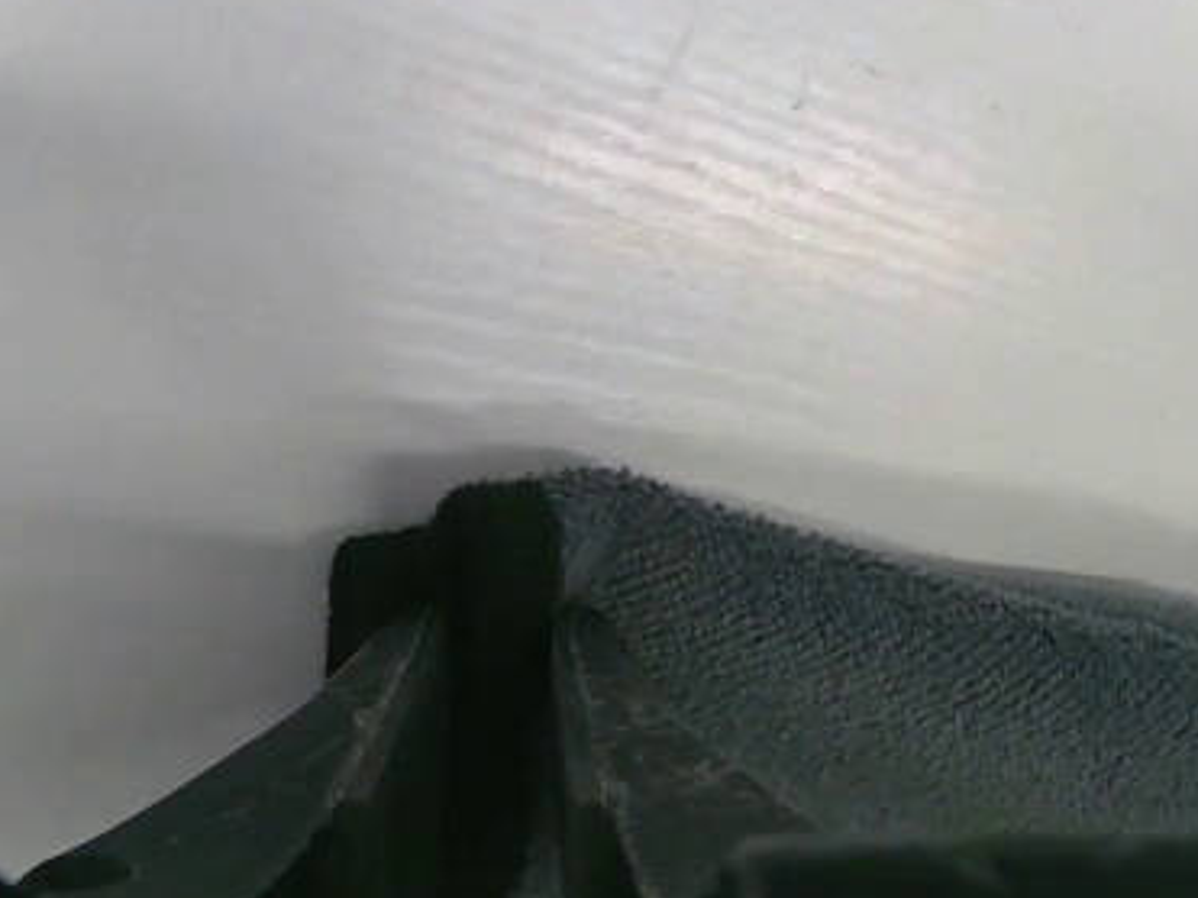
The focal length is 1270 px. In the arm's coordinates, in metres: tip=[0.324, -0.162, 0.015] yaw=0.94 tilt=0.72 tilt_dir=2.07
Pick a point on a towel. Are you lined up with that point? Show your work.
Towel: pixel (908, 696)
Spot straight below the gripper: (498, 627)
Error right in the image ~ 0.057 m
Error up in the image ~ -0.017 m
Image right, in the arm's axes = (cos(yaw), sin(yaw)) = (cos(0.94), sin(0.94)) = (0.590, 0.808)
Image up, in the arm's axes = (-sin(yaw), cos(yaw)) = (-0.808, 0.590)
Move = error right * image right + error up * image up = 0.057 * (0.590, 0.808) + (-0.017) * (-0.808, 0.590) = (0.047, 0.036) m
Target = tip + move = (0.324, -0.162) + (0.047, 0.036) = (0.371, -0.126) m
Distance to move = sqrt(0.047**2 + 0.036**2) = 0.059 m
Lined up (within 0.02 m)? 0.059 >= 0.02, so no
